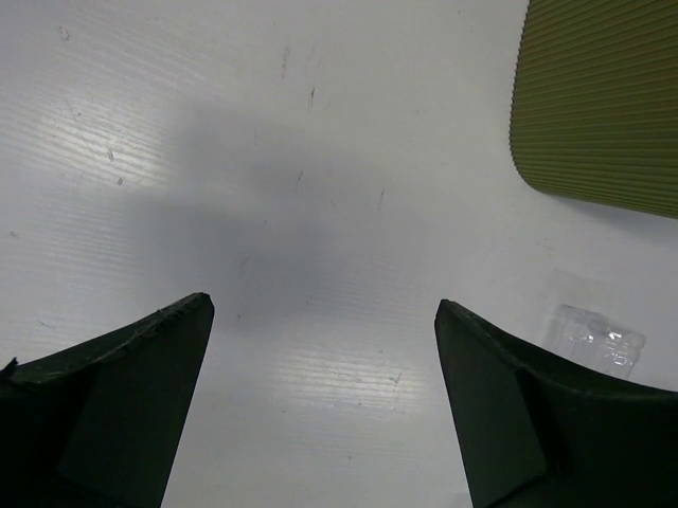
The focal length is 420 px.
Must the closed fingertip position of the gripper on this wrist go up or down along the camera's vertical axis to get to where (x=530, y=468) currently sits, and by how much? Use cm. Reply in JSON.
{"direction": "down", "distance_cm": 2.4}

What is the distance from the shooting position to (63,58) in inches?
8.79

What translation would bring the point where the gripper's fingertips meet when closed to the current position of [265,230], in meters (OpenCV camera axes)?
(-0.044, -0.035, 0.132)

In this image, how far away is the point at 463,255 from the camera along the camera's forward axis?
34.1 cm

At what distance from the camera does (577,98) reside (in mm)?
269

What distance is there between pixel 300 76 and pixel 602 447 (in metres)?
0.26

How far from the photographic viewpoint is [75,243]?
24.5cm

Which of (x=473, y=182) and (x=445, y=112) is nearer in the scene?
(x=445, y=112)

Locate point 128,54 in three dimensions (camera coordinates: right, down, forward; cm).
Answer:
(-11.9, -11.5, 23.3)

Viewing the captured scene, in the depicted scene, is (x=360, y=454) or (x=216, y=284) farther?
(x=360, y=454)

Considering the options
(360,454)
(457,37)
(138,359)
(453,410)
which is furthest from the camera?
(360,454)

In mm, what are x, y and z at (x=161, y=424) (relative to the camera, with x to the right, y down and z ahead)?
(-47, 44, 109)

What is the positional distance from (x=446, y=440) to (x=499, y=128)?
0.28 m

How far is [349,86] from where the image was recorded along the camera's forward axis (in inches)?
10.96

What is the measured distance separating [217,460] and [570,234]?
13.91 inches

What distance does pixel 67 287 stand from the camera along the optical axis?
24.8cm

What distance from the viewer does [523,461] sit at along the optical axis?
0.266 ft

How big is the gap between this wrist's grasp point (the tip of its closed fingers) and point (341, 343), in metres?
0.18

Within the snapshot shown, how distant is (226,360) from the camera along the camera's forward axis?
292 mm

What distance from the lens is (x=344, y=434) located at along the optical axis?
341 mm

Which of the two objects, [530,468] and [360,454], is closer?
[530,468]

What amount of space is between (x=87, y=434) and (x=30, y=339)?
0.727 ft

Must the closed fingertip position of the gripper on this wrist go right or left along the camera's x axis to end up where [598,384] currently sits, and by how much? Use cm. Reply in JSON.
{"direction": "right", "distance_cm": 5.3}

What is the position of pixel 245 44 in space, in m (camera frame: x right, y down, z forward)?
(-0.057, -0.130, 0.251)

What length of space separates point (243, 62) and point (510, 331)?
1.018 ft

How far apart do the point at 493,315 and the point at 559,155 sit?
14.6cm

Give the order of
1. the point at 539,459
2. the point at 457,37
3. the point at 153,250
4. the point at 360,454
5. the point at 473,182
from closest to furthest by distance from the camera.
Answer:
the point at 539,459 < the point at 153,250 < the point at 457,37 < the point at 473,182 < the point at 360,454
